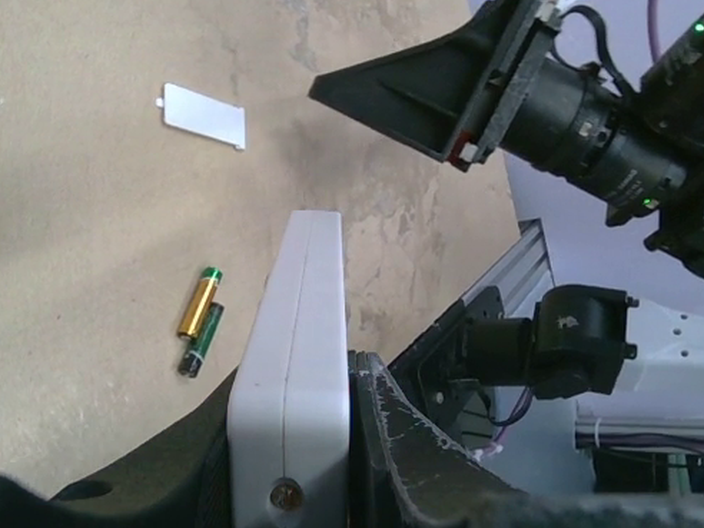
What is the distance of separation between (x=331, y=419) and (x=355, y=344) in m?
0.370

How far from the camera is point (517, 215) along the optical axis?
32.81 inches

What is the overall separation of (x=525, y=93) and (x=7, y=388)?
0.284 meters

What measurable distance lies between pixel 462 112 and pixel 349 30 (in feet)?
0.727

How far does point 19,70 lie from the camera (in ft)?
0.891

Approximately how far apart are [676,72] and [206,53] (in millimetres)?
257

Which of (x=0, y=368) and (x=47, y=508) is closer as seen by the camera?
(x=47, y=508)

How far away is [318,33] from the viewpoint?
46.4cm

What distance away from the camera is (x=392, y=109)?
0.323 metres

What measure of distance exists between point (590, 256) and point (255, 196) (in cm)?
55.6

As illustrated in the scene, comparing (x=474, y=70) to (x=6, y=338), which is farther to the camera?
(x=474, y=70)

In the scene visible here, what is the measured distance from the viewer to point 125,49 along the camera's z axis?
0.320 metres

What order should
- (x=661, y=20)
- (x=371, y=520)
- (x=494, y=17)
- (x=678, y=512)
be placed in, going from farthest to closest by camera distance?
1. (x=661, y=20)
2. (x=494, y=17)
3. (x=371, y=520)
4. (x=678, y=512)

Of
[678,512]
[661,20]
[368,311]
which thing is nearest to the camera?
[678,512]

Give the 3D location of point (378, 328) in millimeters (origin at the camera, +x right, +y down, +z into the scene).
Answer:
(21, 51, 490)

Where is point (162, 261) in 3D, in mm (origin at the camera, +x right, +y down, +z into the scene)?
(-101, -1, 326)

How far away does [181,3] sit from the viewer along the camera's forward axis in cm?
35.4

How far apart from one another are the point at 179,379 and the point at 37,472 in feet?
0.274

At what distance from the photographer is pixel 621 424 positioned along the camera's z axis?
829 mm

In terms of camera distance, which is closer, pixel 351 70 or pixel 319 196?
pixel 351 70

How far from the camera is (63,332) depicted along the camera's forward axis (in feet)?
0.908

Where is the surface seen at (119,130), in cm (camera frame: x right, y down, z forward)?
(-11.9, -6.8, 31.1)

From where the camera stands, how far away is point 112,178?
305 mm
